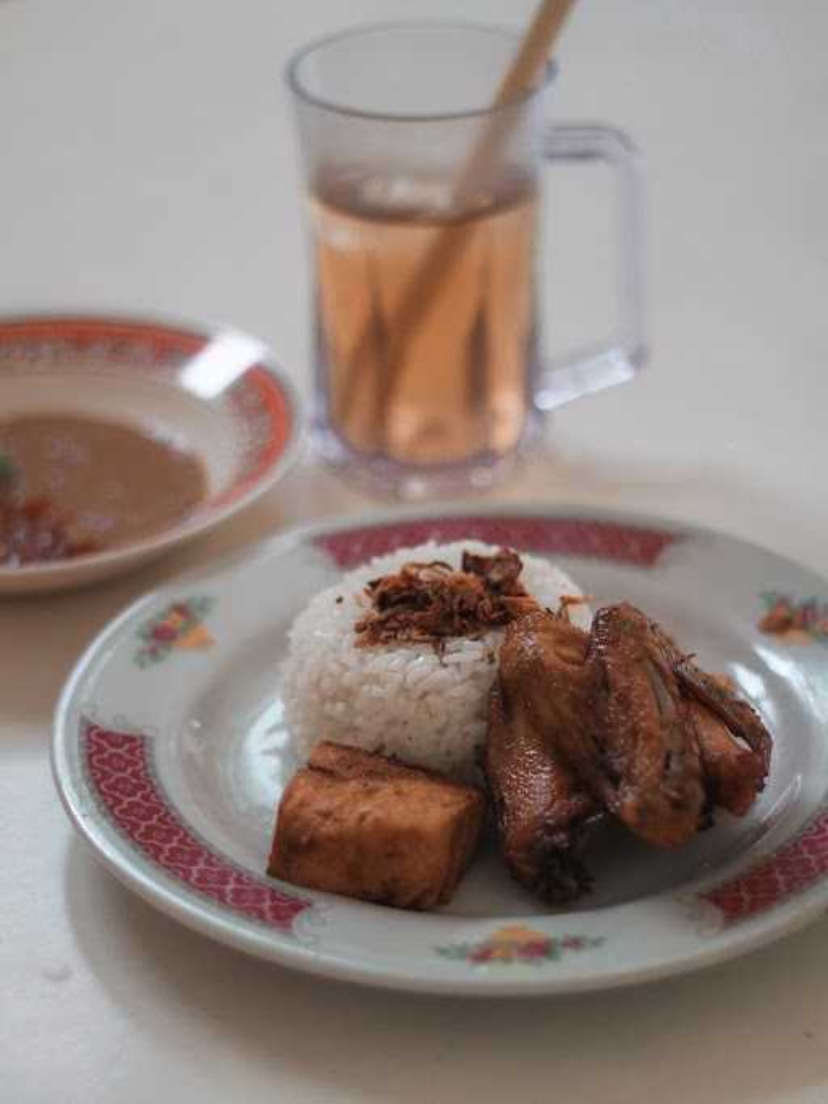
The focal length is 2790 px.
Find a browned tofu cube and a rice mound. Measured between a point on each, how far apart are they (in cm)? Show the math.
Browned tofu cube: pixel (375, 830), depth: about 71.9 cm
Rice mound: pixel (400, 676), depth: about 78.6 cm
Offset across the image: about 3.7 cm
Depth offset = 78.6 - 71.9 = 6.7 cm
Straight-line distance = sqrt(offset across the image^2 + depth offset^2) = sqrt(3.7^2 + 6.7^2) = 7.7 cm
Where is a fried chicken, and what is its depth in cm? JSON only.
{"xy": [608, 742], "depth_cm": 72.2}
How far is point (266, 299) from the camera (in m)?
1.148
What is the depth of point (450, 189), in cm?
93.5
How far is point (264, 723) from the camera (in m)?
0.830
